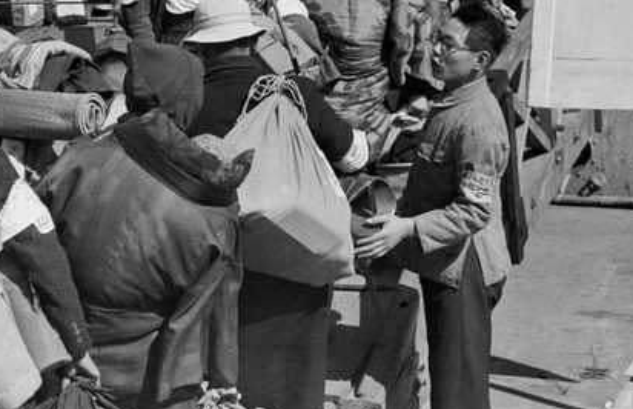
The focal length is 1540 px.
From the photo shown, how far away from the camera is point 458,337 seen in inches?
244

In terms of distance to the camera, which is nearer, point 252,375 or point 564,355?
point 252,375

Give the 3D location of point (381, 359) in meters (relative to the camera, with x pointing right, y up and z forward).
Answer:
(0.29, -0.68, 6.87)

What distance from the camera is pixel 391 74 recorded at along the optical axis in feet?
27.3

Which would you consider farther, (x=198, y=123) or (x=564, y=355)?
(x=564, y=355)

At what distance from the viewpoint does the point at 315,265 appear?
18.2ft

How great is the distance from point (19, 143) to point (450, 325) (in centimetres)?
194

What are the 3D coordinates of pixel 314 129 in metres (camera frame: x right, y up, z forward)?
(-0.01, 0.28, 5.77)

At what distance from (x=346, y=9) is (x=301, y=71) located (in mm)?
1090

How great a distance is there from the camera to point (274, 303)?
572 centimetres

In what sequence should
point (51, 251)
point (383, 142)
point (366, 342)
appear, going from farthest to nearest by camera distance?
1. point (383, 142)
2. point (366, 342)
3. point (51, 251)

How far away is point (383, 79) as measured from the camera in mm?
8239

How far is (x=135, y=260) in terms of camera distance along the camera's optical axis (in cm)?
492

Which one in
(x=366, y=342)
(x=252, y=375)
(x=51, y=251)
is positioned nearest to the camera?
(x=51, y=251)

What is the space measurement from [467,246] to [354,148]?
63cm

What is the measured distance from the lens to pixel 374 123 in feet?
27.2

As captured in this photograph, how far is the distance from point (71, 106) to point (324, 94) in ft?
10.5

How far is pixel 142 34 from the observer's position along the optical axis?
8.37m

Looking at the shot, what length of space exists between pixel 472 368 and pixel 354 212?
2.64 feet

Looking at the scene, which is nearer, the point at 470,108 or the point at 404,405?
the point at 470,108

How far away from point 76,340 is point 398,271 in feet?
7.99

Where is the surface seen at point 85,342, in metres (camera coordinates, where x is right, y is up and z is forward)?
(-0.70, -0.42, 4.67)

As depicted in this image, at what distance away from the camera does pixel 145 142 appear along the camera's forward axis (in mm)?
4950
